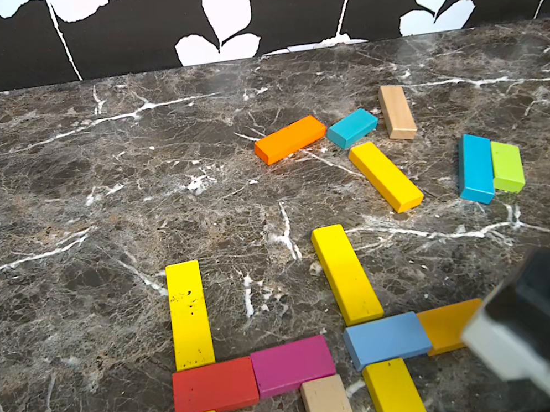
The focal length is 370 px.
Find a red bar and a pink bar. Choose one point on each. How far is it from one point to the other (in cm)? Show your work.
Red bar: at (219, 387), depth ≈ 26.9 cm
Pink bar: at (300, 361), depth ≈ 28.0 cm
Offset across the image ≈ 6.2 cm
Depth offset = 28.0 − 26.9 = 1.1 cm
Total distance = √(offset across the image² + depth offset²) = √(6.2² + 1.1²) = 6.3 cm
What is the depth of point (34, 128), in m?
0.48
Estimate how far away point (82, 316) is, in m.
0.32
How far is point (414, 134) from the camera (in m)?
0.46
